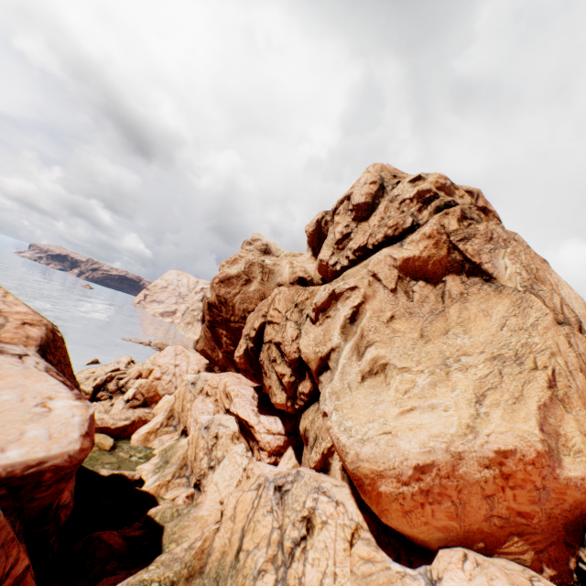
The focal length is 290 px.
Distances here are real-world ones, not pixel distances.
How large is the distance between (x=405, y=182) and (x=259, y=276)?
16.9 m

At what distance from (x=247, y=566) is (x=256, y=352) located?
41.5 ft

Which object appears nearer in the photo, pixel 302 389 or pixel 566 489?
pixel 566 489

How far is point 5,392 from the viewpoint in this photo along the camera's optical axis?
12523mm

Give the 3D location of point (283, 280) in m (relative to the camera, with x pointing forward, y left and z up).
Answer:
(30.64, 1.01, 1.29)

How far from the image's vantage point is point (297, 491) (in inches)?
561

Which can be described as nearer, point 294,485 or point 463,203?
point 294,485

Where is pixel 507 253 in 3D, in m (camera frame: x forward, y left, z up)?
(19.91, -14.59, 2.71)

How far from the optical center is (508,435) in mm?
11016

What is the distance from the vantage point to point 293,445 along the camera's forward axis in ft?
74.7

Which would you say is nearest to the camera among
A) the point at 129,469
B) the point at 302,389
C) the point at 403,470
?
the point at 403,470

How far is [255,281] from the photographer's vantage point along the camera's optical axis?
106 ft

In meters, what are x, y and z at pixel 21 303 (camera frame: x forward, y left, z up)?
(18.98, 17.59, -0.68)

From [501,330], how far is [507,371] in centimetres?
289

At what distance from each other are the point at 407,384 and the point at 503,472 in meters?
4.38

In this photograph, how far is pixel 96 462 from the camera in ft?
90.4

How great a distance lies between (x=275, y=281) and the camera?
31.7 meters

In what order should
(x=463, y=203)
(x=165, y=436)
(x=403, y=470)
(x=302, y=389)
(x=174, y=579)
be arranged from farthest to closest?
(x=165, y=436)
(x=463, y=203)
(x=302, y=389)
(x=174, y=579)
(x=403, y=470)

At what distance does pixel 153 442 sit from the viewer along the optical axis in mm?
34875

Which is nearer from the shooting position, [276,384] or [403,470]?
[403,470]

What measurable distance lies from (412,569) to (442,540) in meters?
1.64

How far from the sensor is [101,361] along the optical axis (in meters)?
59.8

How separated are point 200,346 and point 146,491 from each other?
16.9 metres
